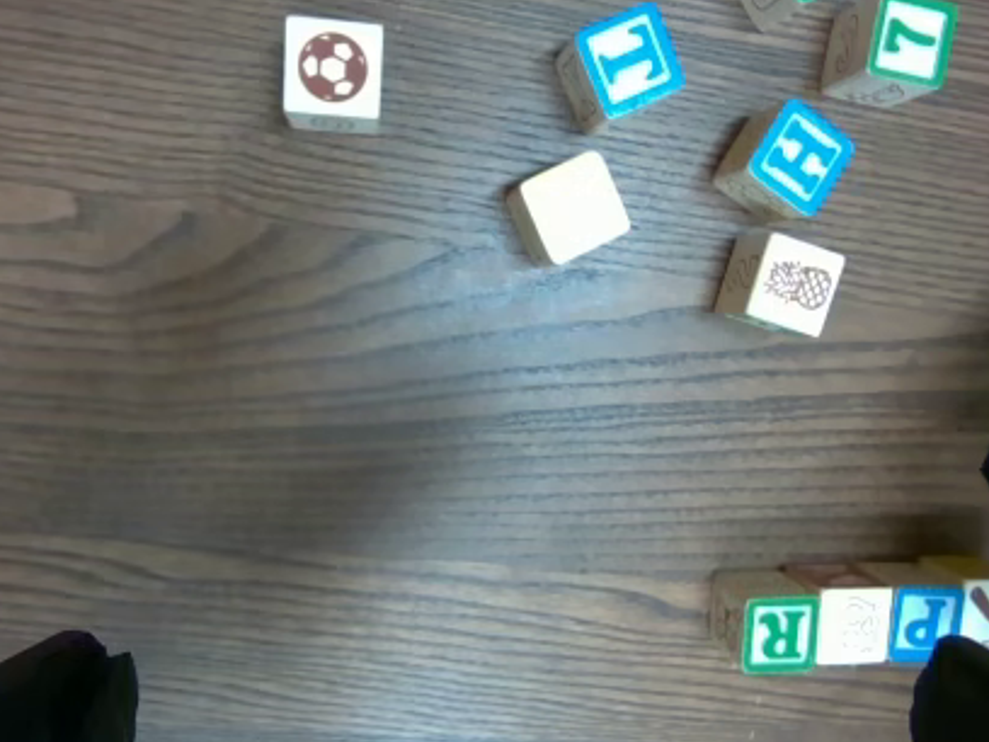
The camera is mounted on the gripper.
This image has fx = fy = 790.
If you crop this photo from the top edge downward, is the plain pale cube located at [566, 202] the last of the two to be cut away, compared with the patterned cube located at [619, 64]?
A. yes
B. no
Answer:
A
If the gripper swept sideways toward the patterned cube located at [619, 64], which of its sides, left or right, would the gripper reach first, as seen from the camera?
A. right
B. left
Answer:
B
